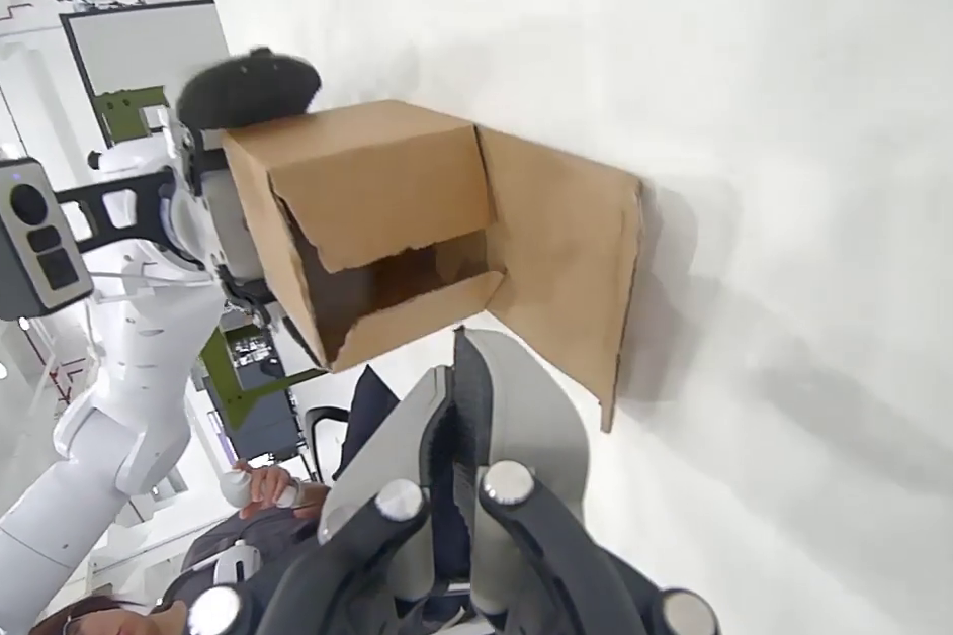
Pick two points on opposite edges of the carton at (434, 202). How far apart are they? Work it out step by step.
True size: about 8.9 cm
Opposite edges: (403, 344), (453, 118)
Size in pixels = sqrt((453 - 403)^2 + (344 - 118)^2) = 231 px
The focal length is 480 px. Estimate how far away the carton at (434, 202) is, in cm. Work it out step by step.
Depth = focal length * true size / size in pixels = 480 * 8.9 / 231 = 18.5 cm
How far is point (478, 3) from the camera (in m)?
0.15
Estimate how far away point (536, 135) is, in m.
0.15
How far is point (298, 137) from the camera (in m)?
0.18
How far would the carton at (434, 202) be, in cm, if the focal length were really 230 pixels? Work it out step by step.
Depth = focal length * true size / size in pixels = 230 * 8.9 / 231 = 8.9 cm
